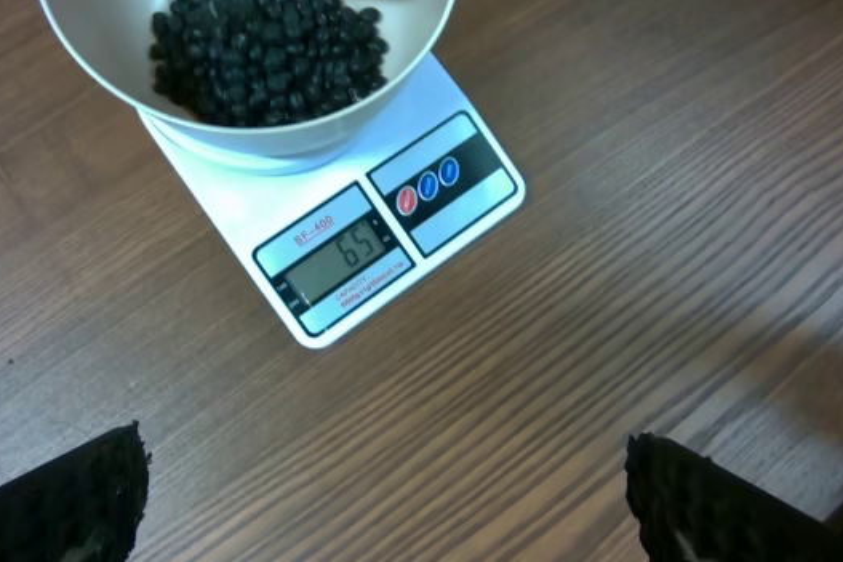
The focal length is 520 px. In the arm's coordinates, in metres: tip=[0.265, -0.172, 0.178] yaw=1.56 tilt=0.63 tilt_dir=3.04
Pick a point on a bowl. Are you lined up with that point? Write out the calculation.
Bowl: at (98, 15)
Spot straight below the gripper: (374, 397)
Gap right in the picture ~ -0.123 m
Gap up in the picture ~ 0.164 m
Picture right, in the arm's axes = (cos(yaw), sin(yaw)) = (cos(1.56), sin(1.56)) = (0.011, 1.000)
Picture up, in the arm's axes = (-sin(yaw), cos(yaw)) = (-1.000, 0.011)
Move = gap right * picture right + gap up * picture up = -0.123 * (0.011, 1.000) + 0.164 * (-1.000, 0.011) = (-0.165, -0.121) m
Target = tip + move = (0.265, -0.172) + (-0.165, -0.121) = (0.100, -0.293) m
Distance to move = sqrt((-0.165)**2 + (-0.121)**2) = 0.205 m
Lined up (within 0.02 m)? 0.205 >= 0.02, so no
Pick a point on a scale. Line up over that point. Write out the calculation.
Scale: at (343, 220)
Spot straight below the gripper: (374, 397)
Gap right in the picture ~ -0.018 m
Gap up in the picture ~ 0.092 m
Picture right, in the arm's axes = (cos(yaw), sin(yaw)) = (cos(1.56), sin(1.56)) = (0.011, 1.000)
Picture up, in the arm's axes = (-sin(yaw), cos(yaw)) = (-1.000, 0.011)
Move = gap right * picture right + gap up * picture up = -0.018 * (0.011, 1.000) + 0.092 * (-1.000, 0.011) = (-0.092, -0.017) m
Target = tip + move = (0.265, -0.172) + (-0.092, -0.017) = (0.173, -0.189) m
Distance to move = sqrt((-0.092)**2 + (-0.017)**2) = 0.094 m
Lined up before the move (within 0.02 m)? 0.094 >= 0.02, so no
